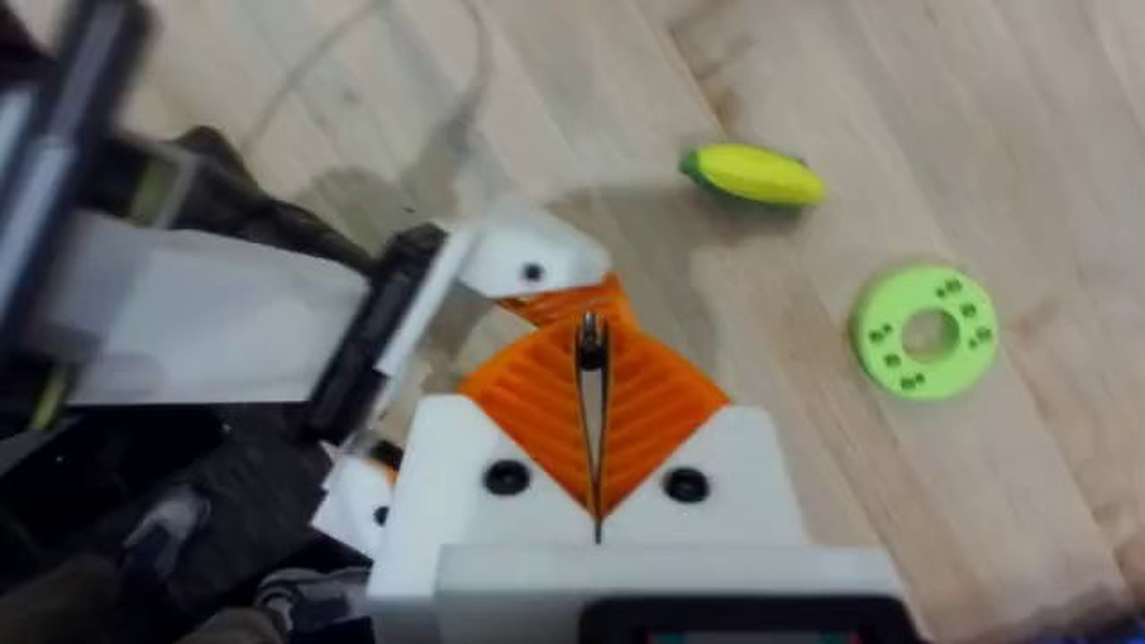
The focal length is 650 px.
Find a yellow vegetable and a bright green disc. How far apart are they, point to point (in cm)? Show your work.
Yellow vegetable: pixel (755, 174), depth ≈ 40.7 cm
Bright green disc: pixel (925, 331), depth ≈ 44.6 cm
Difference across the image ≈ 16.1 cm
Depth difference = 44.6 − 40.7 = 3.9 cm
Total distance = √(difference across the image² + depth difference²) = √(16.1² + 3.9²) = 16.6 cm
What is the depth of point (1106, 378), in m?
0.45
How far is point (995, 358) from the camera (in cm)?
44.9
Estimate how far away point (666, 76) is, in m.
0.43
